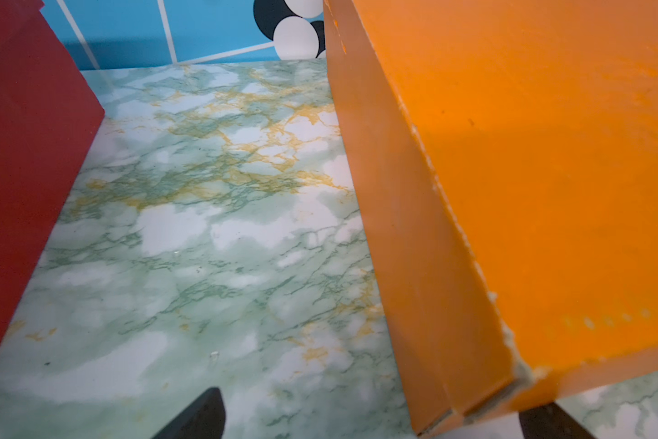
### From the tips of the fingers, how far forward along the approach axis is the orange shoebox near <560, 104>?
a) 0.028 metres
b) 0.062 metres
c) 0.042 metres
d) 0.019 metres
c

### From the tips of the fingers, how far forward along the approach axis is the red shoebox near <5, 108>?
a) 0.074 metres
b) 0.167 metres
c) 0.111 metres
c

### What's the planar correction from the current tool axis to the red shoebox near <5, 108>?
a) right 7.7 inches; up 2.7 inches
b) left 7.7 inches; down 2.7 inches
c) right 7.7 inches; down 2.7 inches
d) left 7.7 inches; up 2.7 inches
d

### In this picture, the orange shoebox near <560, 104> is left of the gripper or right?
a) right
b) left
a

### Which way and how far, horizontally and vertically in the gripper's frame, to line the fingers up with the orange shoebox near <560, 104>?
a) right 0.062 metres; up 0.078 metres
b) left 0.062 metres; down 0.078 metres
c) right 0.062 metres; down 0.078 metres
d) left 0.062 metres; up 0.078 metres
a

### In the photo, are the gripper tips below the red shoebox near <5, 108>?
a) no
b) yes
b

